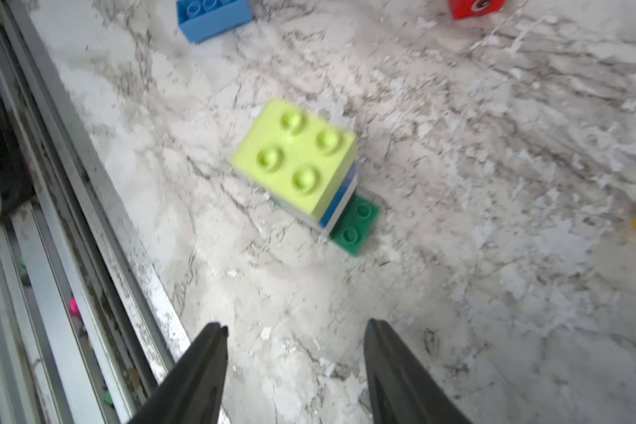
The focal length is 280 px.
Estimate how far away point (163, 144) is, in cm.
24.3
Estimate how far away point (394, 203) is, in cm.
18.5
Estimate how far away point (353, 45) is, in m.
0.227
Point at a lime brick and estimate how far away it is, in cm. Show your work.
Position in the image: (296, 154)
Opposite edges: (273, 193), (319, 117)
Span in pixels = √((319 - 273)² + (193 - 117)²) = 89 px
True span ≈ 3.2 cm
Depth = focal length × true span / span in pixels = 280 × 3.2 / 89 = 10.1 cm
